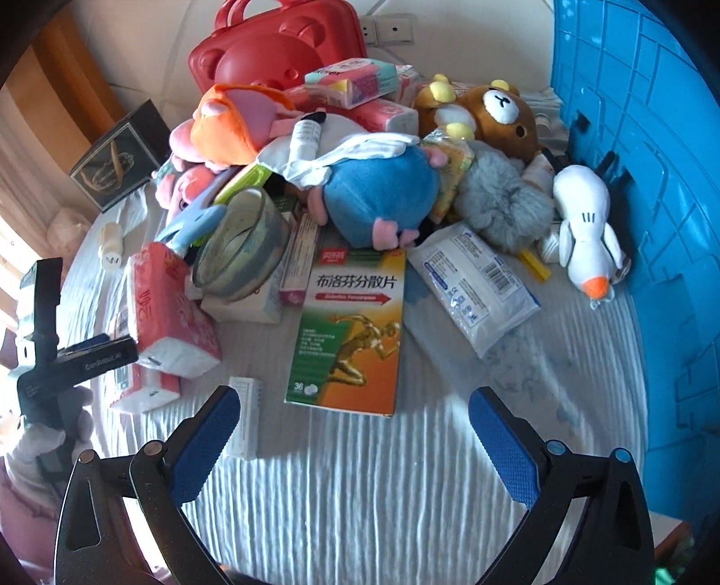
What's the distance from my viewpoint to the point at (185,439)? 6.8 centimetres
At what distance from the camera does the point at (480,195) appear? 19.8 centimetres
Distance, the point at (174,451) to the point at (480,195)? 24.7 centimetres
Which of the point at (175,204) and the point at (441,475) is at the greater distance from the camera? the point at (175,204)
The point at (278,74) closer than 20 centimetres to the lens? no
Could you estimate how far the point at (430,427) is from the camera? 19.0 centimetres
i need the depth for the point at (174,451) 6.2 centimetres
